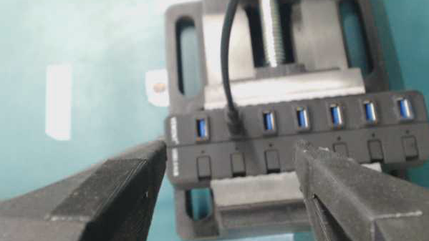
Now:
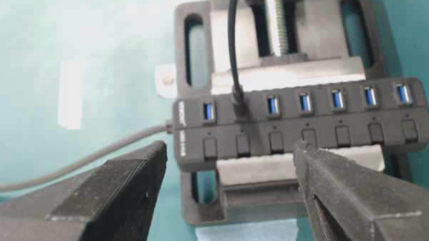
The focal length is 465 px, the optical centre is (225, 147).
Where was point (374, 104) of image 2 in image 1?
[374, 120]
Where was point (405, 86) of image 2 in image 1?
[405, 100]
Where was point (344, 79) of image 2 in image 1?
[343, 93]
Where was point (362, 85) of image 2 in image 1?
[362, 99]
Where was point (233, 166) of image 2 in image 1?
[228, 186]
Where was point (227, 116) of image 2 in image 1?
[221, 134]
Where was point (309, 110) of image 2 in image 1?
[306, 126]
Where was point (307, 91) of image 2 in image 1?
[304, 106]
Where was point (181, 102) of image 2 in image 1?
[173, 118]
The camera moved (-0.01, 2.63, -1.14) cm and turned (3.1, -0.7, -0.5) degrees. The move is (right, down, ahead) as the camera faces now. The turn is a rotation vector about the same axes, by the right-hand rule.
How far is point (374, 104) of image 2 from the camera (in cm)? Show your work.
In image 1: (374, 120)
Lens distortion: small
Without the rotation = (374, 120) rotated by (-3.1, 0.7, 0.5) degrees = (380, 146)
Shift in y = 146 − 104 = 42 px
Pixels from centre = 146 − 147 = -1 px
Depth = (focal length × move down − pixels from centre × move ahead) ÷ shift = (465 × 2.63 − (-1) × (-1.14)) ÷ 42 = (1222.95 − 1.14) ÷ 42 = 1221.81 ÷ 42 = 29.1 cm
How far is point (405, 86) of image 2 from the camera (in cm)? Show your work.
In image 1: (405, 100)
Lens distortion: small
Without the rotation = (405, 100) rotated by (-3.1, 0.7, 0.5) degrees = (411, 127)
Shift in y = 127 − 86 = 41 px
Pixels from centre = 127 − 147 = -20 px
Depth = (focal length × move down − pixels from centre × move ahead) ÷ shift = (465 × 2.63 − (-20) × (-1.14)) ÷ 41 = (1222.95 − 22.8) ÷ 41 = 1200.15 ÷ 41 = 29.3 cm
